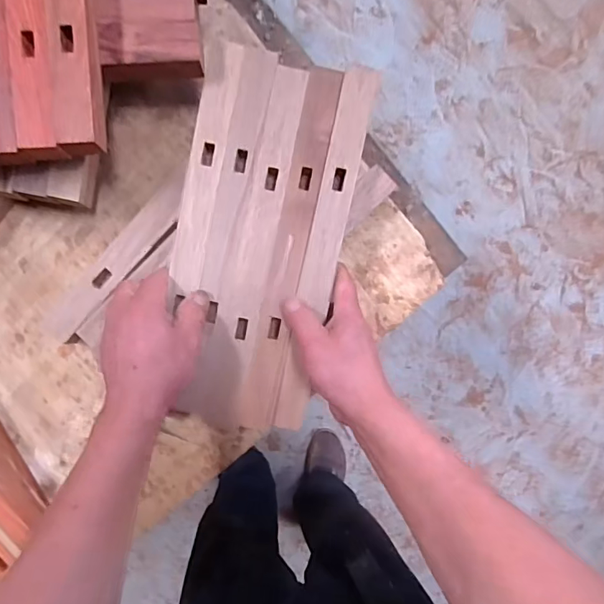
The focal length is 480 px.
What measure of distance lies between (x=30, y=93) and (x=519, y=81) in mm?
1209

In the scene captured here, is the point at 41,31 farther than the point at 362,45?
No

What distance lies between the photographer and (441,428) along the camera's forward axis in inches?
48.89

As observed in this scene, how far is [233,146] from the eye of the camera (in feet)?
1.468

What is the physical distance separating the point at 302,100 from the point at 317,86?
0.67 inches

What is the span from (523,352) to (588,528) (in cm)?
50.9

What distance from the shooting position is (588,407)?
125.5 cm

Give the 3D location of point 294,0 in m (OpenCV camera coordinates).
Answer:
(-0.021, -0.695, 1.249)

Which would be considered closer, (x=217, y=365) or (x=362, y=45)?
(x=217, y=365)

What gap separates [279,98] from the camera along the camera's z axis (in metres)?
0.452

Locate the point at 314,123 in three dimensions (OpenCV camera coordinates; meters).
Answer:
(0.009, -0.153, 0.451)

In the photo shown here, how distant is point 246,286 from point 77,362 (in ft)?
0.667

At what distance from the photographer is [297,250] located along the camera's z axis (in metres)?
0.449

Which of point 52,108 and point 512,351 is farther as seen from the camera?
point 512,351

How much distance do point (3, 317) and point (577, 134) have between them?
1316mm

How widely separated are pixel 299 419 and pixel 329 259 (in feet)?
0.499

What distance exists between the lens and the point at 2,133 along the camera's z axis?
0.382 meters

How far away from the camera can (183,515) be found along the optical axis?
1.204 metres

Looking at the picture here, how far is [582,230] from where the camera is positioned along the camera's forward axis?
1.260 metres

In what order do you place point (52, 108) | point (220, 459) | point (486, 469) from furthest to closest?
point (486, 469)
point (220, 459)
point (52, 108)

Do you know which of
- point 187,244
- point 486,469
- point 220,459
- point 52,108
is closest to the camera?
point 52,108

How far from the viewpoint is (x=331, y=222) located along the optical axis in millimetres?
450

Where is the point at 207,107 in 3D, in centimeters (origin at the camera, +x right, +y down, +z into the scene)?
(-8.5, -16.7, 44.8)
